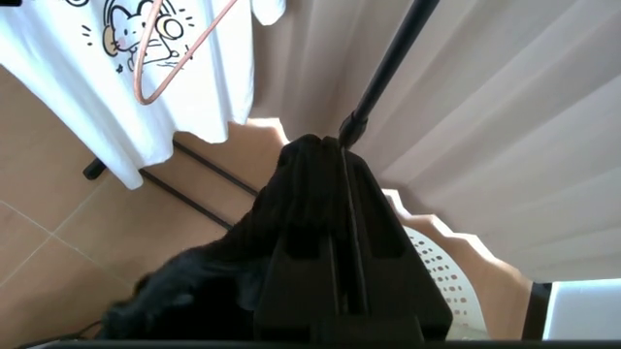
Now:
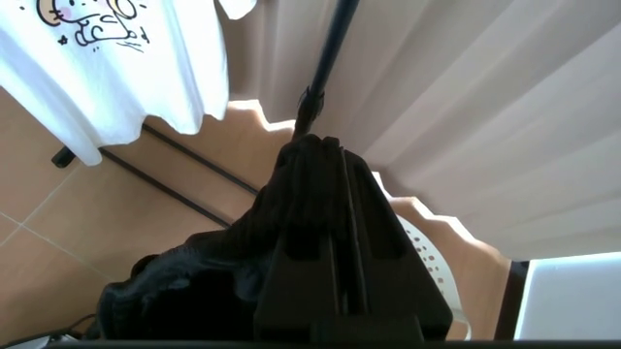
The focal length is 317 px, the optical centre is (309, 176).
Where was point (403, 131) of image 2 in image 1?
[424, 150]
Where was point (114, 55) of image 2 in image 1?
[154, 77]
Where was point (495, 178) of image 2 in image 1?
[517, 198]
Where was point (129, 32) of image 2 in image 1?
[172, 52]
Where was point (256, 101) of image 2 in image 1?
[277, 119]
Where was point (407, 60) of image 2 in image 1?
[431, 83]
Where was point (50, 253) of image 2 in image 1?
[79, 263]
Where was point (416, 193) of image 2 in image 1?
[436, 211]
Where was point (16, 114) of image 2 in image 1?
[51, 128]
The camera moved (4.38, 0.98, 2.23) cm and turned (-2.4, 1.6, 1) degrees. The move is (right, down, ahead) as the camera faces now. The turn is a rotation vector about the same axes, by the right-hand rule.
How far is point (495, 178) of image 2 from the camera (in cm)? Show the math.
Same point in image 1: (517, 198)
Lens distortion: small
With the camera's turn undone = (517, 198) rotated by (2.4, -1.6, -1) degrees = (504, 181)
Disparity in x = 504 - 495 = 9 px, too small to triangulate
Depth ~ 95.0 cm
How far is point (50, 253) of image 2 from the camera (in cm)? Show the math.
Same point in image 1: (79, 263)
Lens distortion: small
With the camera's turn undone = (79, 263) rotated by (2.4, -1.6, -1) degrees = (69, 255)
Disparity in x = 69 - 50 = 19 px
Pixels from centre = 69 - 309 = -240 px
Depth = (focal length * move right - pixels from centre * move ahead) / disparity = (317 * 4.38 - (-240) * 2.23) / 19 = (1388.46 - (-535.2)) / 19 = 1923.66 / 19 = 101.2 cm
